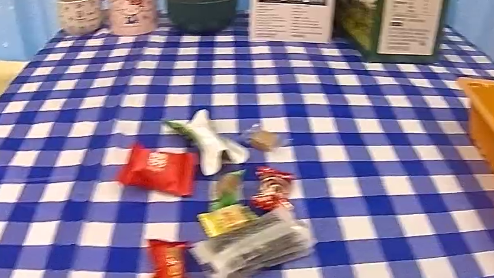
Which side should I shove the cup from, left or right, so it slides out of the frame across the more distant side edge? left
Which side of the red packet near (x=157, y=168), left or right from the camera's view, is nearer to the cup for a hand to reach in? left
In standard image coordinates, where y grows downward, which of the cup or the red packet near (x=157, y=168) has the smaller y value? the cup
